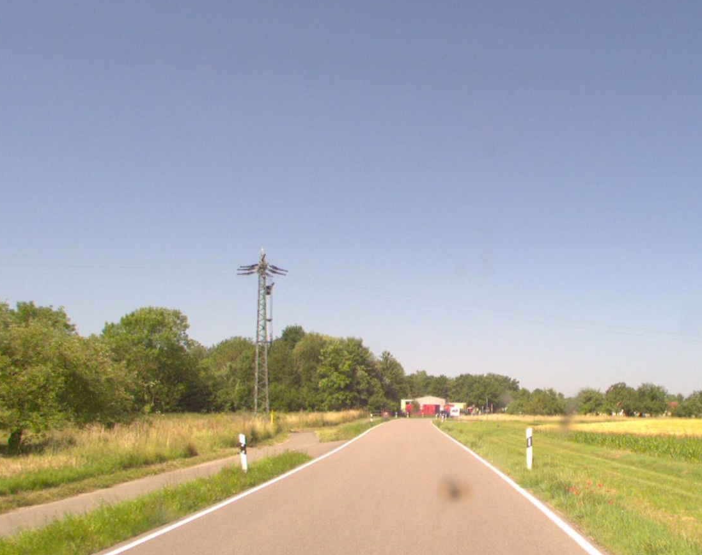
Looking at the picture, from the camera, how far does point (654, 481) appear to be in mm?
17354

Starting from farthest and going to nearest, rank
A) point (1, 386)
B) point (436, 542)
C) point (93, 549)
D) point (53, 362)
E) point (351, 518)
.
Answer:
point (53, 362), point (1, 386), point (351, 518), point (93, 549), point (436, 542)

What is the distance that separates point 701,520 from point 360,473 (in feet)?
26.7

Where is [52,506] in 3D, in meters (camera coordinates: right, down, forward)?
(-5.75, 4.44, 12.50)

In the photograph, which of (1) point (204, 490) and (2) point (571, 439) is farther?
(2) point (571, 439)

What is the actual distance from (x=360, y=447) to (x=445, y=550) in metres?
21.2

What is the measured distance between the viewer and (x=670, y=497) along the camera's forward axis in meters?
13.9

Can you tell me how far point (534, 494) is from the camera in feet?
34.1

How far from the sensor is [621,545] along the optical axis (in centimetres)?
576

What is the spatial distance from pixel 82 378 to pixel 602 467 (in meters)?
19.8

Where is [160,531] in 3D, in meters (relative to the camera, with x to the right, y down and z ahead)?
(-2.53, 3.38, 8.34)

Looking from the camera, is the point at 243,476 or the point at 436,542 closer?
the point at 436,542

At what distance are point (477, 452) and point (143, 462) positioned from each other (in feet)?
37.2

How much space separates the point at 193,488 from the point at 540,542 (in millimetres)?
7361

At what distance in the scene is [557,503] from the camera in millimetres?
8911

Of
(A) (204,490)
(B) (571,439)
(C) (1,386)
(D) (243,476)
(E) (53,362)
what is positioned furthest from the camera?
(B) (571,439)

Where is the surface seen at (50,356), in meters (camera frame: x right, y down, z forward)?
(-10.16, 2.86, 23.15)

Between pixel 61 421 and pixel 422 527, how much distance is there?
1884 centimetres

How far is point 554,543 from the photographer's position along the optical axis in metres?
6.34

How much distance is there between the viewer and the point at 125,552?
710 centimetres

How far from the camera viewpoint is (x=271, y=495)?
11.6 metres

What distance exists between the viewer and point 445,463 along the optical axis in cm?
1777

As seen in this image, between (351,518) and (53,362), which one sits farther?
(53,362)
